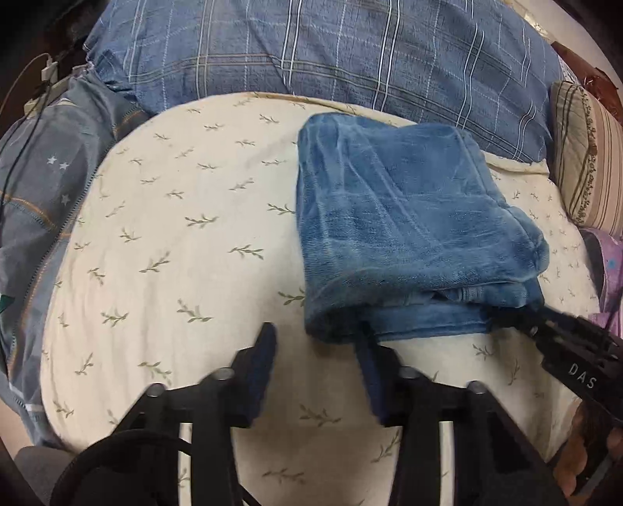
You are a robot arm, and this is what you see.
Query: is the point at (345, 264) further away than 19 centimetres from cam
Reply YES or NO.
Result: NO
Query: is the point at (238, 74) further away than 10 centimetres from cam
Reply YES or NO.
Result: YES
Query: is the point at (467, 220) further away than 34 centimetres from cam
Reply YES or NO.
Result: NO
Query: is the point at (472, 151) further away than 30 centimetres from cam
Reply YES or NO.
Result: NO
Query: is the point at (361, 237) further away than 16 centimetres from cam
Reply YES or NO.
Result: NO
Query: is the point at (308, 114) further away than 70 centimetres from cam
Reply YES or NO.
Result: NO
